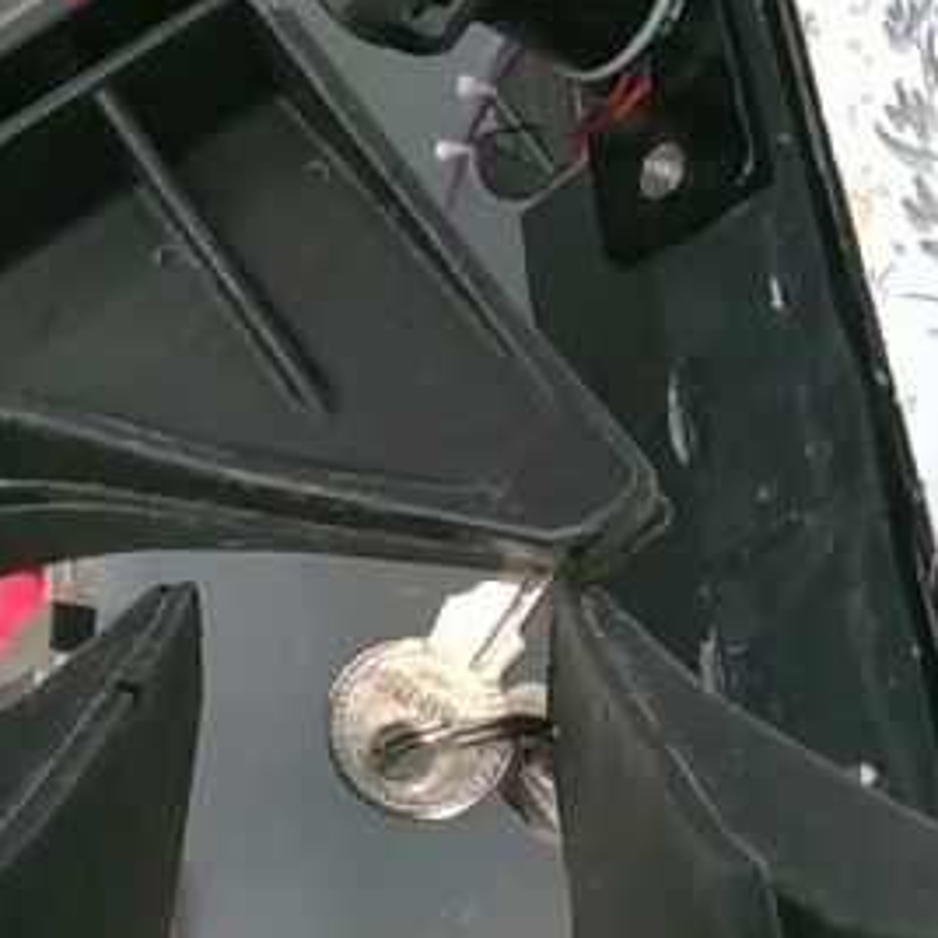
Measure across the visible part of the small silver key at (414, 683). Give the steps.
True span ≈ 1.8 cm
Edges: (346, 670), (511, 703)
Span in pixels = sqrt((511 - 346)^2 + (703 - 670)^2) = 168 px
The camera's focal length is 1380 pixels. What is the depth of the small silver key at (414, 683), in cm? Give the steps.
Distance = focal length * true span / span in pixels = 1380 * 1.8 / 168 = 14.8 cm
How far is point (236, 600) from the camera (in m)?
0.660
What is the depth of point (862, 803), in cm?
8.8
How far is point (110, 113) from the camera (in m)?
0.163
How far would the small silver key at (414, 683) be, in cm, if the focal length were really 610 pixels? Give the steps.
Distance = focal length * true span / span in pixels = 610 * 1.8 / 168 = 6.5 cm
